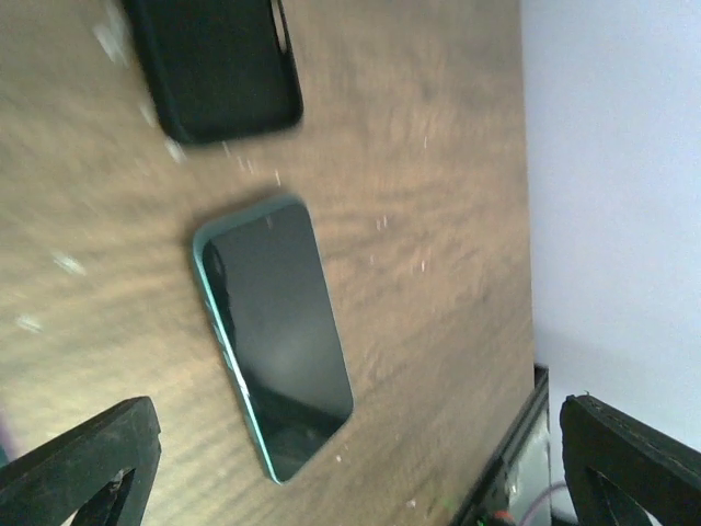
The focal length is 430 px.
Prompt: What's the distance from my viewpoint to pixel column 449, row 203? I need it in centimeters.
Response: From where the picture was taken, pixel column 449, row 203 is about 39 centimetres away.

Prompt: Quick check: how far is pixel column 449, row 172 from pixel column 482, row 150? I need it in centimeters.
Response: Pixel column 449, row 172 and pixel column 482, row 150 sit about 8 centimetres from each other.

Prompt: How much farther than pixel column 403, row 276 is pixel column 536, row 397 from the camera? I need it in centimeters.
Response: From the viewpoint, pixel column 536, row 397 is farther than pixel column 403, row 276 by approximately 30 centimetres.

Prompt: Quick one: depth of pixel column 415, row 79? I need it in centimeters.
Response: The picture puts pixel column 415, row 79 at a depth of 33 centimetres.

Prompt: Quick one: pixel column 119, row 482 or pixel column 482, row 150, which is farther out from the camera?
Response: Comparing how far pixel column 482, row 150 and pixel column 119, row 482 are from the camera, the farther is pixel column 482, row 150.

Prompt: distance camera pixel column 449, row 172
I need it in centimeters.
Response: Seen from the camera, pixel column 449, row 172 lies at a depth of 38 centimetres.

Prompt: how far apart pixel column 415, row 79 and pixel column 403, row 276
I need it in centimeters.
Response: The segment joining pixel column 415, row 79 and pixel column 403, row 276 has a length of 15 centimetres.

